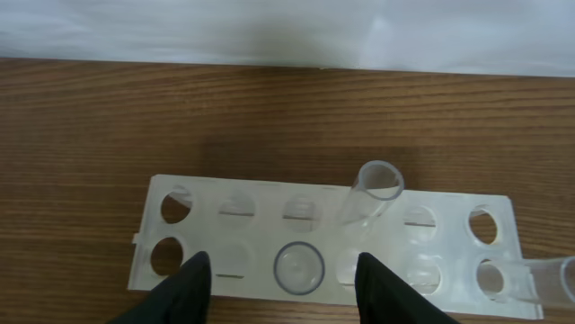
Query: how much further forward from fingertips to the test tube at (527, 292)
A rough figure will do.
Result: About 2 cm
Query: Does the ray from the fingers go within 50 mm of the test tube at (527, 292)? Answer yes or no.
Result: No
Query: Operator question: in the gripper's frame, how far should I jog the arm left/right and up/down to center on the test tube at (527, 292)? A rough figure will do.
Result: 11 cm to the right and 3 cm down
